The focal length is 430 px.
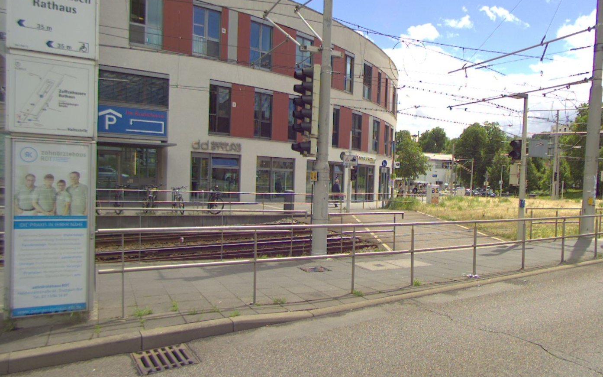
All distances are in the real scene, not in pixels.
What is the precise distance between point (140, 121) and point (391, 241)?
16013mm

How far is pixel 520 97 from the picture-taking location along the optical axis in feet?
38.0

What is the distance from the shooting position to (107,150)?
22614 mm

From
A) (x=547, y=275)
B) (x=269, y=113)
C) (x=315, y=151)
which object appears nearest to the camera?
(x=547, y=275)

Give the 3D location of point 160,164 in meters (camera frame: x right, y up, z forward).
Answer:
(-7.52, 1.21, 23.24)

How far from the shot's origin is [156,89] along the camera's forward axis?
74.4 feet

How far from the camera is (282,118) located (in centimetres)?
2704

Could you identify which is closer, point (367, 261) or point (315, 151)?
point (367, 261)

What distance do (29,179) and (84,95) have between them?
3.07ft

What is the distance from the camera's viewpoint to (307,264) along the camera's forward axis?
835 cm

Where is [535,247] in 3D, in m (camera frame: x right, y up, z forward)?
(5.79, -1.40, 10.26)

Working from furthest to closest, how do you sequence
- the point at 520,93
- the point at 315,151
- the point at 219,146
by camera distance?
the point at 219,146 > the point at 520,93 > the point at 315,151

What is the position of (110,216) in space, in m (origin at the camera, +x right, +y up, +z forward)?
(-6.84, -0.98, 15.64)

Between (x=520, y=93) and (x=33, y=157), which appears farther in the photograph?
(x=520, y=93)

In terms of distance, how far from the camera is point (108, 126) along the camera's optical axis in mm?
21590

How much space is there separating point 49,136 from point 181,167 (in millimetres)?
19518

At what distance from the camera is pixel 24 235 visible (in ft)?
13.9

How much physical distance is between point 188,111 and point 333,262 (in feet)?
56.6

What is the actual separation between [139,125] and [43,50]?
19.1 metres

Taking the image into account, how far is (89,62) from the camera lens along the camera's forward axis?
4.43 meters

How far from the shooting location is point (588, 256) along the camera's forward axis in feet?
29.4

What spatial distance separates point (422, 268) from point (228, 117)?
18848 mm

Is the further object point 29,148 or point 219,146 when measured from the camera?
point 219,146
